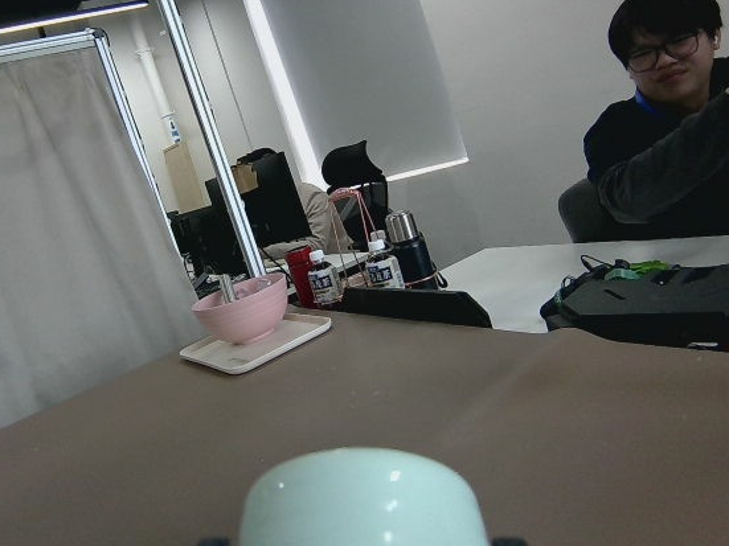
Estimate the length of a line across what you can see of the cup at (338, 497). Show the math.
Real size ~ 5.3 cm
Edge pixels: (248, 497), (474, 497)
Apparent size = 474 - 248 = 226 px
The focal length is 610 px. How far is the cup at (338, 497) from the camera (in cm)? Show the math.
Depth = focal length * real size / apparent size = 610 * 5.3 / 226 = 14.3 cm
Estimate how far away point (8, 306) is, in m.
1.720
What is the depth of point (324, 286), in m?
1.294
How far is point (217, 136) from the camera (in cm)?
141.6
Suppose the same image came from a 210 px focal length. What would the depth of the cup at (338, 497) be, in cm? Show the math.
Depth = focal length * real size / apparent size = 210 * 5.3 / 226 = 4.9 cm
